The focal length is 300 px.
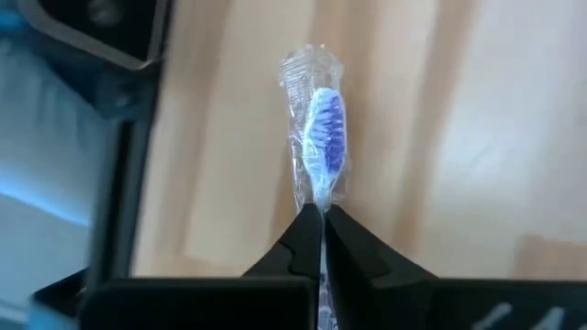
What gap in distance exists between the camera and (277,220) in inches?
4.38

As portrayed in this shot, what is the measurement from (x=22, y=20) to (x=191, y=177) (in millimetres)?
64

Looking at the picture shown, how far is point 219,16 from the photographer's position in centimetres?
11.0

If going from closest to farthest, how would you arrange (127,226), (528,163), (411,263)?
(411,263) < (528,163) < (127,226)

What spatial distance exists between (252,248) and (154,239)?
41 millimetres

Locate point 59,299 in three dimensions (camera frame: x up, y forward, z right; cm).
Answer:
(-5.7, 12.6, -10.0)

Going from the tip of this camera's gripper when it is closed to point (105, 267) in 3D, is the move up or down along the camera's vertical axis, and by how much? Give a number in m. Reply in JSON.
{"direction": "down", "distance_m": 0.024}

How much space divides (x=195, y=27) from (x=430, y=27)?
84mm

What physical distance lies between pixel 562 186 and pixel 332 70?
0.282ft

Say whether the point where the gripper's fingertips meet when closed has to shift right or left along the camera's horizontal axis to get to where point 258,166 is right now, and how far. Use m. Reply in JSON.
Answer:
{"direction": "left", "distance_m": 0.023}

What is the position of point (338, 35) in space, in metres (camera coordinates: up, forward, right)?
(0.046, 0.105, 0.016)

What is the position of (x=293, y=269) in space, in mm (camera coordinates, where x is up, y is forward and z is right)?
(-21, 61, 0)

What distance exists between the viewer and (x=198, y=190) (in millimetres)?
115

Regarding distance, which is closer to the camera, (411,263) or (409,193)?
(411,263)

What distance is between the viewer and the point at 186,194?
116mm

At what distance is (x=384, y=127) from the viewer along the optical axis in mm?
104

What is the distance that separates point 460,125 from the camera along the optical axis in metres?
0.101

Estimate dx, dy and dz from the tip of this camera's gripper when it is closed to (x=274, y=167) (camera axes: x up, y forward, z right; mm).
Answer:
(18, 1, -17)

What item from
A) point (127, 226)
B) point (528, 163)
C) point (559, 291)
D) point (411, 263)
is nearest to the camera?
point (559, 291)

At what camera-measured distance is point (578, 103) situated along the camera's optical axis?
9.5 cm

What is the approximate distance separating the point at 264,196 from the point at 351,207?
0.032 meters

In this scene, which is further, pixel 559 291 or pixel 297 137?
pixel 297 137

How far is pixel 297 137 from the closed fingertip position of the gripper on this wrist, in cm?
3.0

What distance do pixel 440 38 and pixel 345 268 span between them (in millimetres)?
82

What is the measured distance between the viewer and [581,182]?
0.316ft

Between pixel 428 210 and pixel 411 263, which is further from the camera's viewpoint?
pixel 428 210

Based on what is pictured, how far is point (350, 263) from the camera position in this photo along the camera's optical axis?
0.069 metres
